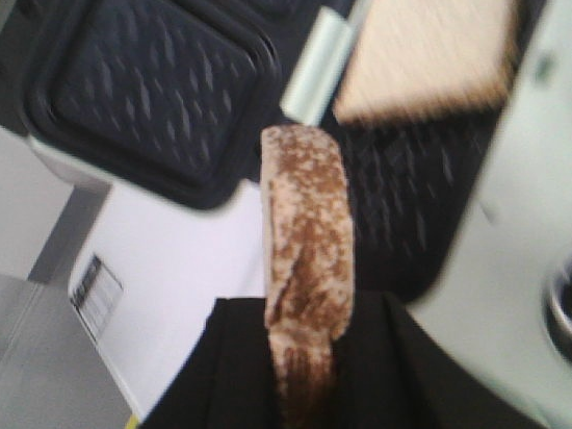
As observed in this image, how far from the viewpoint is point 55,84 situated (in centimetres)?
29.0

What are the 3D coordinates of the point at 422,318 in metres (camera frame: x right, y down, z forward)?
(0.064, 0.048, 0.240)

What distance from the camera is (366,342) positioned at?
3.96 inches

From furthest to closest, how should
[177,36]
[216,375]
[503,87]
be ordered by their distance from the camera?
[177,36] → [503,87] → [216,375]

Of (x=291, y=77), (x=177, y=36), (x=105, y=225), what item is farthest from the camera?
(x=105, y=225)

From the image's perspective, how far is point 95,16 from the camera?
0.963ft

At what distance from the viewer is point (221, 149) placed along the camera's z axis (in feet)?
1.119

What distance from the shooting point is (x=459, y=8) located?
27.2cm

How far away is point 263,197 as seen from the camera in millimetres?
119

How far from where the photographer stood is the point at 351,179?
0.314 m

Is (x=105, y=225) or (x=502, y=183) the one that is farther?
(x=105, y=225)

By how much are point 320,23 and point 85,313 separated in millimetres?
491

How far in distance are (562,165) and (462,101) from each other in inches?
2.41

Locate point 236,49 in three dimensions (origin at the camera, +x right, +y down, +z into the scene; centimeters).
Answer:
(-3.3, -10.9, 33.6)

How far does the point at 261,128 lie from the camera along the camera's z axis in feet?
1.145

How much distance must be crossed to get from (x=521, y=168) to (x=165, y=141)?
0.207 metres

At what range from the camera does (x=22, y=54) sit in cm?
27.8

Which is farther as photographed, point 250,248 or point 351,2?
point 250,248

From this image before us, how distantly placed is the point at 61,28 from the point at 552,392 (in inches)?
11.62

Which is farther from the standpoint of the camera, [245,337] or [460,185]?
[460,185]

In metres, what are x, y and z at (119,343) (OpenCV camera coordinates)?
(-0.183, 0.140, 0.574)

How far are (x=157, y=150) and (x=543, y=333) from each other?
0.234 meters

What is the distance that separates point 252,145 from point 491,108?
158 millimetres
